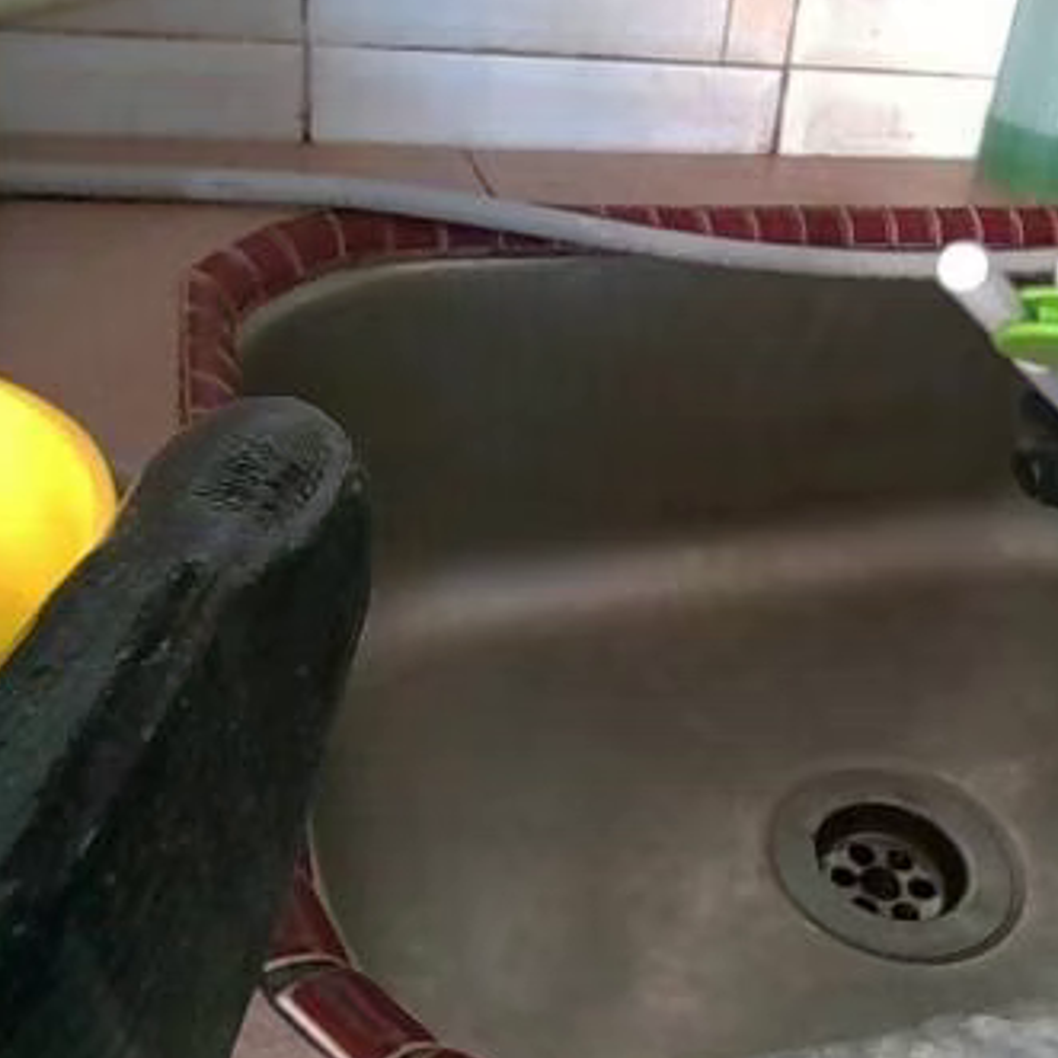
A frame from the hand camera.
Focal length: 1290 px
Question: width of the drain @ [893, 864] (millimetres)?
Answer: About 84 mm, judging by the image.

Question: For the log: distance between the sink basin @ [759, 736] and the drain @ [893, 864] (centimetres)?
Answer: About 6.5 cm.

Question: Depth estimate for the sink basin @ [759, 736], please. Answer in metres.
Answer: 0.468 m from the camera.

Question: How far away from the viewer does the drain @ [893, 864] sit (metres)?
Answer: 0.435 m or so.

